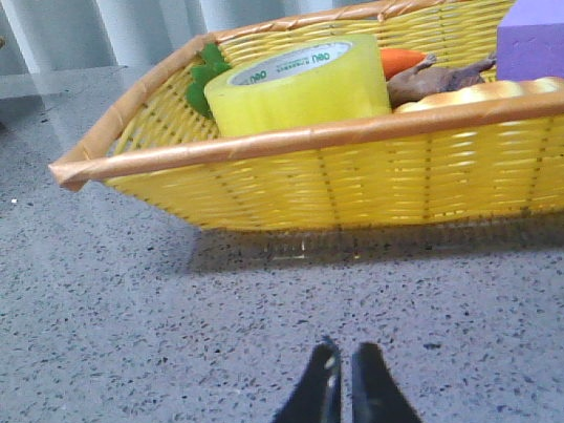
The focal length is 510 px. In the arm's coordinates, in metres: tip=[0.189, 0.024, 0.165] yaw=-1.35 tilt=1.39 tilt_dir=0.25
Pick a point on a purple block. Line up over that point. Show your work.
Purple block: at (546, 36)
Spot straight below the gripper: below the picture
Gap right in the picture ≈ 0.135 m
Gap up in the picture ≈ 0.257 m
Picture right, in the arm's axes = (cos(yaw), sin(yaw)) = (cos(-1.35), sin(-1.35)) = (0.219, -0.976)
Picture up, in the arm's axes = (-sin(yaw), cos(yaw)) = (0.976, 0.219)
Move = gap right × picture right + gap up × picture up = 0.135 × (0.219, -0.976) + 0.257 × (0.976, 0.219) = (0.280, -0.075) m
Target = tip + move = (0.189, 0.024) + (0.280, -0.075) = (0.469, -0.051) m
Length of the move = √(0.280² + (-0.075)²) = 0.290 m
Already lined up (within 0.02 m)? 0.290 ≥ 0.02, so no
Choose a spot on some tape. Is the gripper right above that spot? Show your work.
Tape: at (325, 81)
Spot straight below the gripper: below the picture
Gap right in the picture ≈ -0.003 m
Gap up in the picture ≈ 0.207 m
Picture right, in the arm's axes = (cos(yaw), sin(yaw)) = (cos(-1.35), sin(-1.35)) = (0.219, -0.976)
Picture up, in the arm's axes = (-sin(yaw), cos(yaw)) = (0.976, 0.219)
Move = gap right × picture right + gap up × picture up = -0.003 × (0.219, -0.976) + 0.207 × (0.976, 0.219) = (0.201, 0.048) m
Target = tip + move = (0.189, 0.024) + (0.201, 0.048) = (0.390, 0.072) m
Length of the move = √(0.201² + 0.048²) = 0.207 m
Lined up (within 0.02 m)? 0.207 ≥ 0.02, so no
